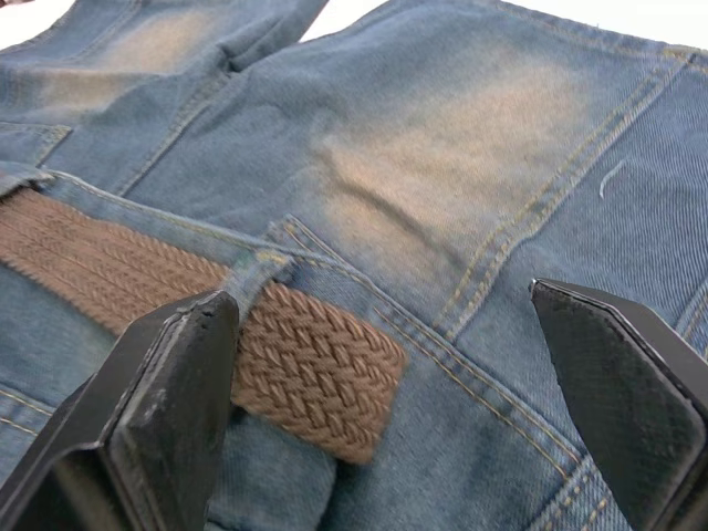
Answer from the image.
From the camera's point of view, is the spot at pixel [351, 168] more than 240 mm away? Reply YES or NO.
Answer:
NO
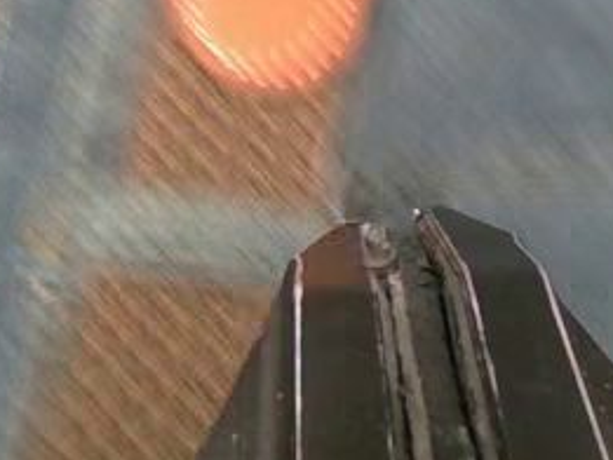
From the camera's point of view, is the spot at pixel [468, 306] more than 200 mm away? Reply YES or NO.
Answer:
NO
